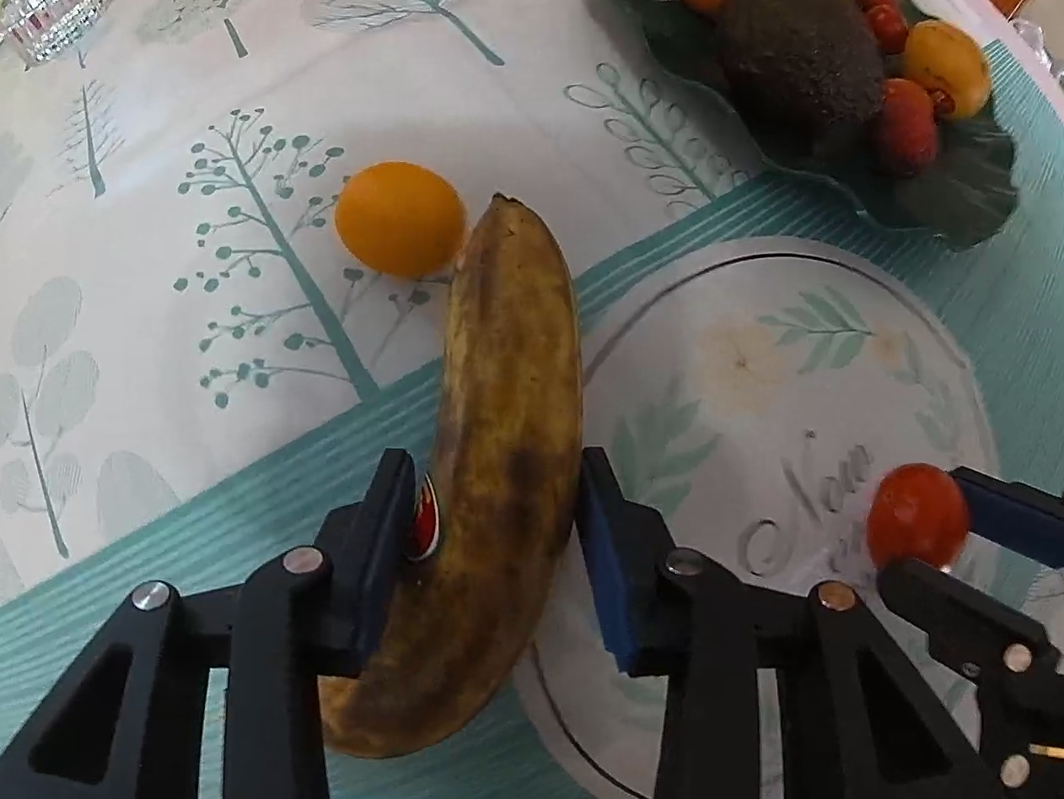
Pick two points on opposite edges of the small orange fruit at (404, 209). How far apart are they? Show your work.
True span: about 3.0 cm
Endpoints: (375, 269), (425, 169)
Span in pixels = sqrt((425 - 375)^2 + (269 - 169)^2) = 112 px
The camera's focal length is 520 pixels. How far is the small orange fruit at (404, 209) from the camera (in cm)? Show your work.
Depth = focal length * true span / span in pixels = 520 * 3.0 / 112 = 13.9 cm
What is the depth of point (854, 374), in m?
0.141
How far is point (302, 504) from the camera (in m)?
0.131
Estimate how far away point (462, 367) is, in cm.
10.9
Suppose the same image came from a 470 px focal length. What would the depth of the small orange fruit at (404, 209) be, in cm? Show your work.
Depth = focal length * true span / span in pixels = 470 * 3.0 / 112 = 12.6 cm
